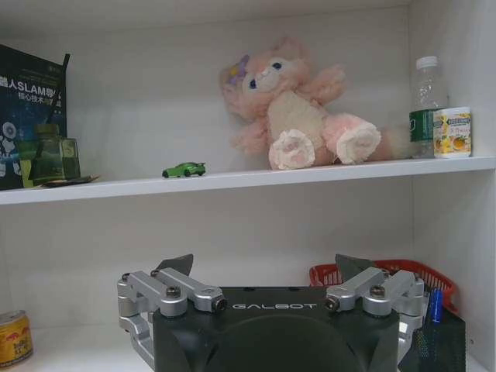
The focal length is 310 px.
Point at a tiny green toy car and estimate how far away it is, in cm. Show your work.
Location: (184, 170)
Endpoints: (162, 171), (206, 168)
Size in pixels = √((206 - 162)² + (171 - 168)²) = 44 px
Real size ≈ 7.9 cm
Depth = focal length · real size / size in pixels = 310 · 7.9 / 44 = 55.7 cm
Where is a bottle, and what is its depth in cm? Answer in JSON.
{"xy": [426, 101], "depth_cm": 53.4}
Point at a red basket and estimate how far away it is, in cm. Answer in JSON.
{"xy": [400, 264], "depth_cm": 68.6}
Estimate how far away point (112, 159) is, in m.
0.691
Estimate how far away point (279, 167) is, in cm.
50.2
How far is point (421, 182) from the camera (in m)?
0.648
